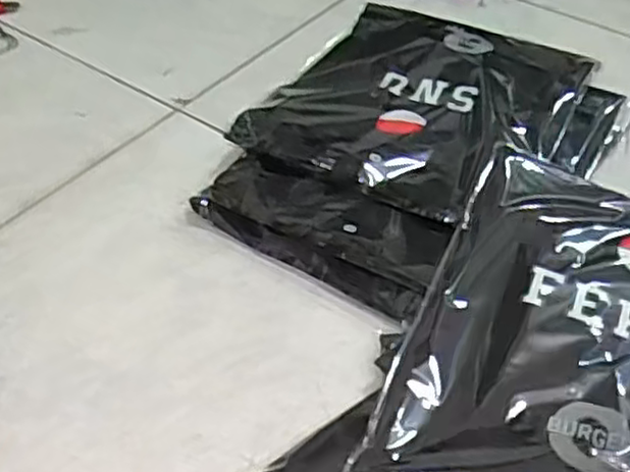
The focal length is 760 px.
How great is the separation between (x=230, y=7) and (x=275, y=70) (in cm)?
14.6

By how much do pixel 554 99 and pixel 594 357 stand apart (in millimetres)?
319

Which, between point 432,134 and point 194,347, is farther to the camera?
point 432,134

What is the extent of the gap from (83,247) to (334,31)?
1.232 feet

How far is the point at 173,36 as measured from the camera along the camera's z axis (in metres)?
0.912

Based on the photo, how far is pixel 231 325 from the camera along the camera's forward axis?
610 mm

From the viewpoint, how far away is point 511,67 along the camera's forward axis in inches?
30.73

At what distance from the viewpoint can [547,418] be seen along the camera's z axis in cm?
47.5

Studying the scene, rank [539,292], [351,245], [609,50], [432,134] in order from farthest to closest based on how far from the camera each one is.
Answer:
[609,50], [432,134], [351,245], [539,292]

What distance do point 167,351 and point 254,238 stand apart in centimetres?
12.4

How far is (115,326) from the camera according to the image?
61.9 cm

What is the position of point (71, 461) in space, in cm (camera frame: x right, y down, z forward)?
(-16.4, 15.4, 54.8)

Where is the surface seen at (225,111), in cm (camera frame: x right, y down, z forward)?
(-9.2, -13.1, 81.1)

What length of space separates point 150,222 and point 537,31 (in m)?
0.485

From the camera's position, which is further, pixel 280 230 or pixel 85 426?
pixel 280 230

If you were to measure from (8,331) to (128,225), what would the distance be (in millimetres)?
132

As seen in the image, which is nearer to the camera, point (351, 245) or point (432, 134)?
point (351, 245)

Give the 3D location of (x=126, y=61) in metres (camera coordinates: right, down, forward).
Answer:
(-0.213, -0.201, 0.898)

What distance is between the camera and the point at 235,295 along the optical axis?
633 millimetres

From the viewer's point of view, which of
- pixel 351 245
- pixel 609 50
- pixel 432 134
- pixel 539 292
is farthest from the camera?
pixel 609 50

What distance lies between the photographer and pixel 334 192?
661 millimetres

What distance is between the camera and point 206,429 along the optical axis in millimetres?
553

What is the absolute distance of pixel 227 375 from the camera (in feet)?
1.899
